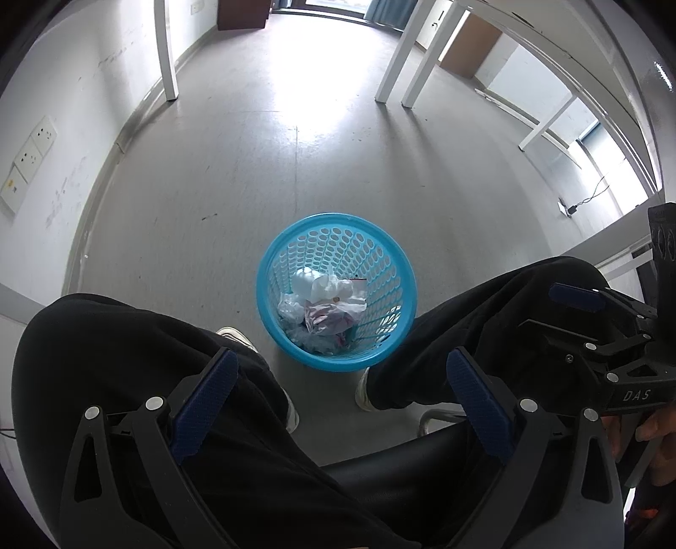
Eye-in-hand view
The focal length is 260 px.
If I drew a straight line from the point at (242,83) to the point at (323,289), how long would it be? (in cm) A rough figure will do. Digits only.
112

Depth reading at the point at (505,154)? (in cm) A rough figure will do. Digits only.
125

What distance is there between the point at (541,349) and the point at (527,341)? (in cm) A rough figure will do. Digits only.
2

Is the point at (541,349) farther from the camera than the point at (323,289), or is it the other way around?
point at (323,289)

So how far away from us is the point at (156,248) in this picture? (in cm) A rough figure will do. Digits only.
59

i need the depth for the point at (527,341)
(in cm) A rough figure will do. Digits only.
20

